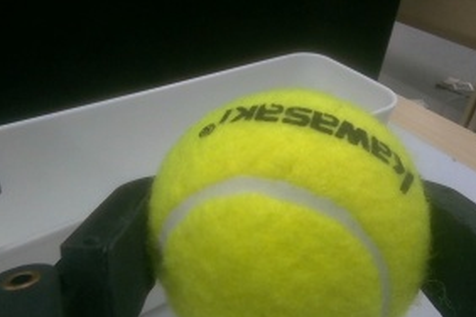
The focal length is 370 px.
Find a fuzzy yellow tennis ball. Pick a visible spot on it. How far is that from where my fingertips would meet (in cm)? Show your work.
Where the fingertips would meet: pixel (278, 196), depth ≈ 11.2 cm
Fuzzy yellow tennis ball: pixel (291, 208), depth ≈ 5.9 cm
Ahead = object depth - fingertip depth = 5.9 - 11.2 = -5.3 cm
Right of the fingertips ≈ -0.2 cm
Down from the fingertips ≈ -0.1 cm
Total distance = sqrt(ahead^2 + right^2 + down^2) = sqrt((-5.3)^2 + (-0.2)^2 + (-0.1)^2) = 5.3 cm
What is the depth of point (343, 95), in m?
0.278
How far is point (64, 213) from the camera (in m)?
0.240
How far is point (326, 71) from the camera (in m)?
0.285
